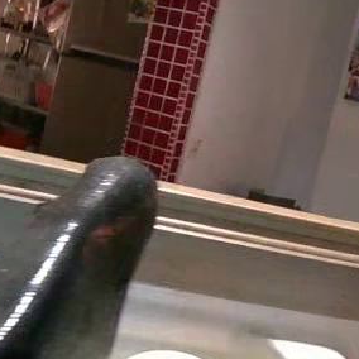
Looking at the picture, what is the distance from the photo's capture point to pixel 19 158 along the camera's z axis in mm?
175

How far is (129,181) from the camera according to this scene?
92 mm

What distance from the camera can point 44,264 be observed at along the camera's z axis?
0.220ft

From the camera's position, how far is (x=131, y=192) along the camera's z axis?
0.09m

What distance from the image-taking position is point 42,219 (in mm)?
78

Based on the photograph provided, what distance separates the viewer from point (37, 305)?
63mm

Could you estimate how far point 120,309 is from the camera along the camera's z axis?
0.09 m
